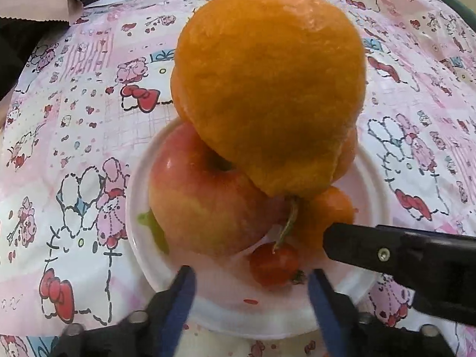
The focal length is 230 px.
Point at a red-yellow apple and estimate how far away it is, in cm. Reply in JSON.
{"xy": [200, 197], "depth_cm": 10.6}
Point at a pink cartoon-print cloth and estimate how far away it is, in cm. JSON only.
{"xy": [60, 197], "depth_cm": 16.0}
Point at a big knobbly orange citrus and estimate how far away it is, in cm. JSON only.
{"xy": [269, 95], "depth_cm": 6.4}
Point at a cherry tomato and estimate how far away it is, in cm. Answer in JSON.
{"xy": [272, 263], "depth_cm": 13.7}
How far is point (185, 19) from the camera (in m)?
0.276
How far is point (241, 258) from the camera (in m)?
0.163
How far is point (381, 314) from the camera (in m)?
0.153
